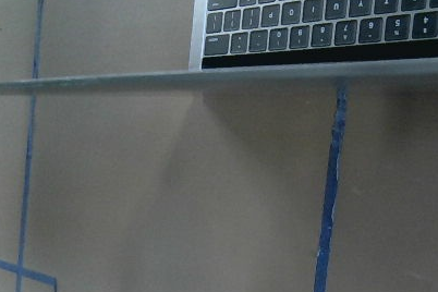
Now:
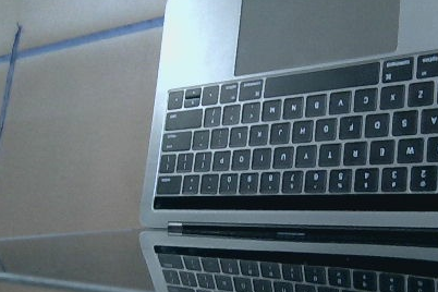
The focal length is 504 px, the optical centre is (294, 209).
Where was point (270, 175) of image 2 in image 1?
[322, 27]
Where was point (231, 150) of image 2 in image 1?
[280, 4]
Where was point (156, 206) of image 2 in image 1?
[204, 67]
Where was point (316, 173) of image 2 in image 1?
[371, 21]
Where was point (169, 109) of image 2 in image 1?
out of view
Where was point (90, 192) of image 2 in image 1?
[137, 58]
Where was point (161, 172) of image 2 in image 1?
[208, 32]
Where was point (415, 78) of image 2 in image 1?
out of view
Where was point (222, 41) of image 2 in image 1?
out of view
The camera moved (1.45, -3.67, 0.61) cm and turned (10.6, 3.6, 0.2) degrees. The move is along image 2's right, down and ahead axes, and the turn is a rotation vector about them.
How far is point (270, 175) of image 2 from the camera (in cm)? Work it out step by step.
Match in image 1: (322, 27)
Lens distortion: small
Without the rotation = (322, 27) rotated by (-10.6, -3.6, -0.2) degrees = (289, 127)
Shift in y = 127 - 175 = -48 px
Pixels from centre = 127 - 209 = -82 px
Depth = (focal length * move down - pixels from centre * move ahead) / shift = (504 * (-3.67) - (-82) * 0.61) / (-48) = (-1849.68 - (-50.02)) / (-48) = -1799.66 / (-48) = 37.5 cm
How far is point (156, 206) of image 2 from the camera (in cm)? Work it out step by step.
Match in image 1: (204, 67)
Lens distortion: small
Without the rotation = (204, 67) rotated by (-10.6, -3.6, -0.2) degrees = (174, 163)
Shift in y = 163 - 206 = -43 px
Pixels from centre = 163 - 209 = -46 px
Depth = (focal length * move down - pixels from centre * move ahead) / shift = (504 * (-3.67) - (-46) * 0.61) / (-43) = (-1849.68 - (-28.06)) / (-43) = -1821.62 / (-43) = 42.4 cm
